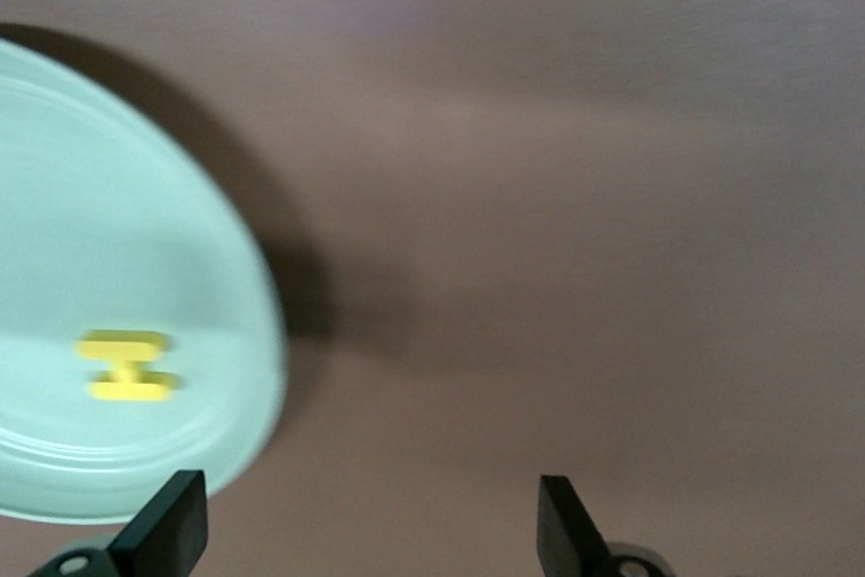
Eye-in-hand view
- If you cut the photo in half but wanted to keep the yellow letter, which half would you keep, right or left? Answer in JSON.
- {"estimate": "left"}
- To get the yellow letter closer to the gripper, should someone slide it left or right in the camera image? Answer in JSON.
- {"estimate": "right"}
